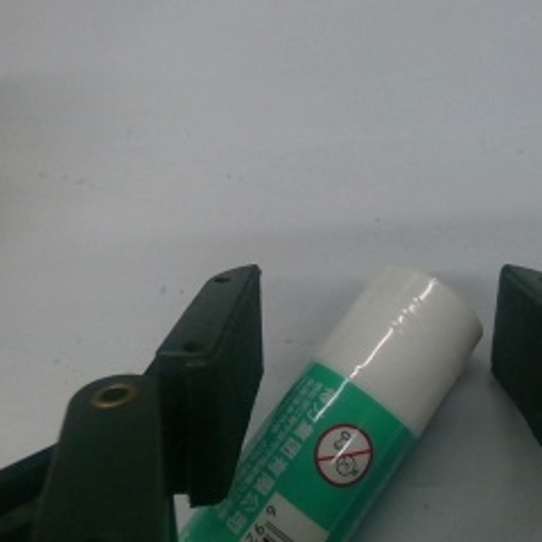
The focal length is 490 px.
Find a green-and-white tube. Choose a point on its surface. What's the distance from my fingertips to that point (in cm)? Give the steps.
Where the fingertips would meet: at (365, 299), depth ≈ 11.2 cm
Green-and-white tube: at (378, 396), depth ≈ 8.6 cm
Forward = object depth − fingertip depth = 8.6 − 11.2 = -2.6 cm
Right of the fingertips ≈ 0.0 cm
Down from the fingertips ≈ 1.5 cm
Straight-line distance = √(forward² + right² + down²) = √((-2.6)² + 0.0² + 1.5²) = 3.0 cm
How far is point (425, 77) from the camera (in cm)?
15.6
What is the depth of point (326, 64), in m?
0.165
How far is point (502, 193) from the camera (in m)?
0.131
